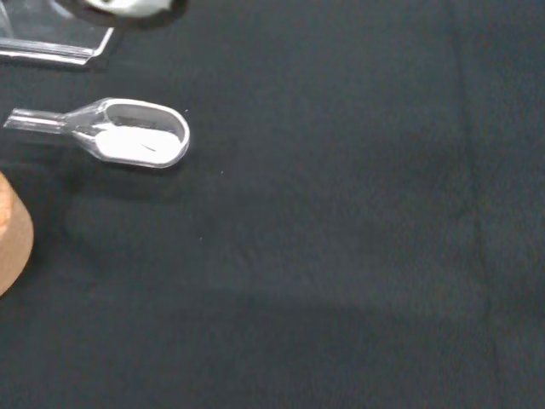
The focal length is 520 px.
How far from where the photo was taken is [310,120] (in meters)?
0.325

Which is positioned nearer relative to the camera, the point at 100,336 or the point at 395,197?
the point at 100,336

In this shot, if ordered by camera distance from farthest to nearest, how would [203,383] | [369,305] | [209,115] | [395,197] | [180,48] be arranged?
[180,48] > [209,115] > [395,197] > [369,305] > [203,383]

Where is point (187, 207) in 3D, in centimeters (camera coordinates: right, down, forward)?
(-4.8, 0.1, 28.6)

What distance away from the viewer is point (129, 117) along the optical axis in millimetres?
308

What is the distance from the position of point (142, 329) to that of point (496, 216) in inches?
7.80

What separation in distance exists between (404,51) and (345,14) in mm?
53

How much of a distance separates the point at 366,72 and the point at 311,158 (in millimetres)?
84

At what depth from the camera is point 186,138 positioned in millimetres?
301

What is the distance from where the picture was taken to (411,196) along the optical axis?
29.7 cm

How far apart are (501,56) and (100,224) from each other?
0.944ft

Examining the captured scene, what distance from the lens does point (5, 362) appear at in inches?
9.35

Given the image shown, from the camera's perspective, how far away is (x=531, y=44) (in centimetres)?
37.3

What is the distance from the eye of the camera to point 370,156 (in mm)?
312

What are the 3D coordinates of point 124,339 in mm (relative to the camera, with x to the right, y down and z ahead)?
(-70, 63, 245)

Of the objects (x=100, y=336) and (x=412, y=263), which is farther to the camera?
(x=412, y=263)

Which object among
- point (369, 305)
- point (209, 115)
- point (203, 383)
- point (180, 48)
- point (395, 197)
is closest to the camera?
point (203, 383)

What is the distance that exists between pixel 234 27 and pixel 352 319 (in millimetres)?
225

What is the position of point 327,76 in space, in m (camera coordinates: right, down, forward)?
(0.035, -0.086, 0.347)

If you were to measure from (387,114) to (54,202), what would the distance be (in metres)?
0.204

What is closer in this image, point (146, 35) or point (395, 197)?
point (395, 197)

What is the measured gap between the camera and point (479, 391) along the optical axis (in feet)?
0.786

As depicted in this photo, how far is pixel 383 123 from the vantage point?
0.326 m
